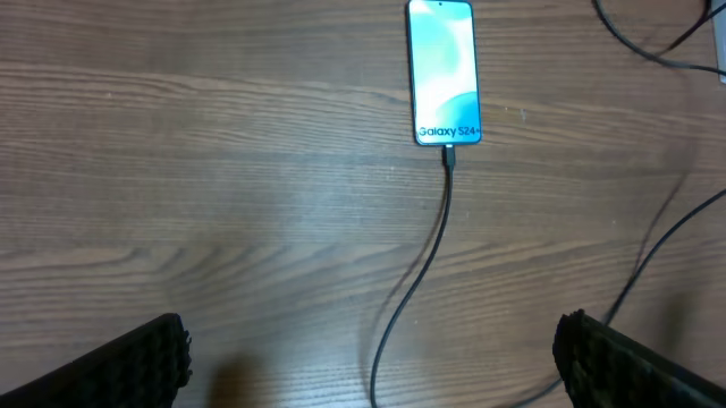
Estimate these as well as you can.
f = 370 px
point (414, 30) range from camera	38.8 cm.
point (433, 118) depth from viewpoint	39.0 cm.
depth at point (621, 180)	45.0 cm.
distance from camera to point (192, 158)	34.5 cm.
